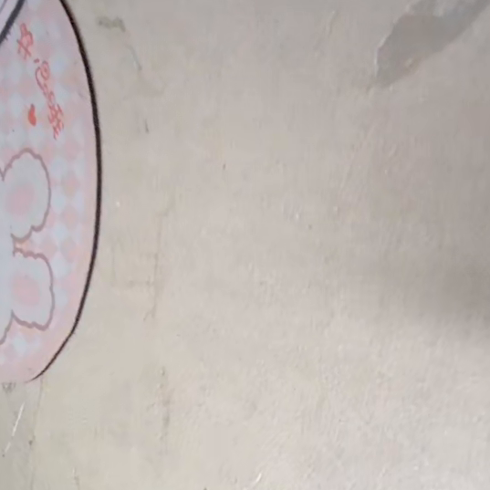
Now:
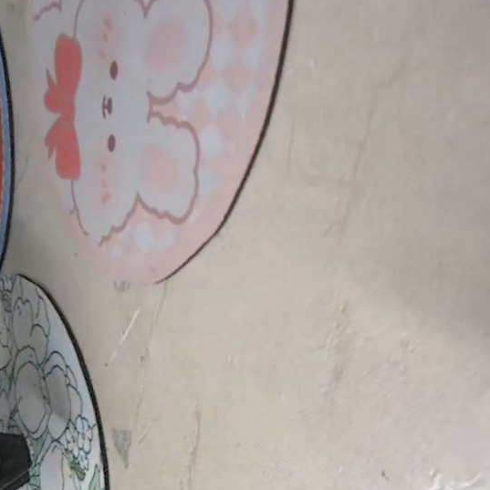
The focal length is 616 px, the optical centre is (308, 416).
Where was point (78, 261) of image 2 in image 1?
out of view
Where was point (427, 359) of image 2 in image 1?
[218, 397]
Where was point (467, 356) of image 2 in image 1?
[240, 390]
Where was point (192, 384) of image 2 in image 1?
[69, 455]
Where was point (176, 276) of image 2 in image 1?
[48, 371]
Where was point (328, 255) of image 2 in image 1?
[148, 336]
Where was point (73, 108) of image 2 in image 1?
out of view
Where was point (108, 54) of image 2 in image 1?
out of view
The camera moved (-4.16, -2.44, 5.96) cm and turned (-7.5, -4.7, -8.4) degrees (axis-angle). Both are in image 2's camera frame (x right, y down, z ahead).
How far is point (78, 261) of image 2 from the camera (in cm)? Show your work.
Same point in image 1: out of view, so can't triangulate
Depth by eye ≈ 28.7 cm
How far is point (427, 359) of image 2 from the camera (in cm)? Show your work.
Same point in image 1: (218, 397)
Lens distortion: small
With the camera's turn undone = (218, 397) rotated by (7.5, 4.7, 8.4) degrees = (278, 307)
Parallax in x = 278 - 427 = -149 px
Pixels from centre = 278 - 308 = -30 px
Depth = (focal length * move right - pixels from centre * move ahead) / parallax = (616 * (-4.16) - (-30) * 5.96) / (-149) = (-2562.56 - (-178.8)) / (-149) = -2383.76 / (-149) = 16.0 cm
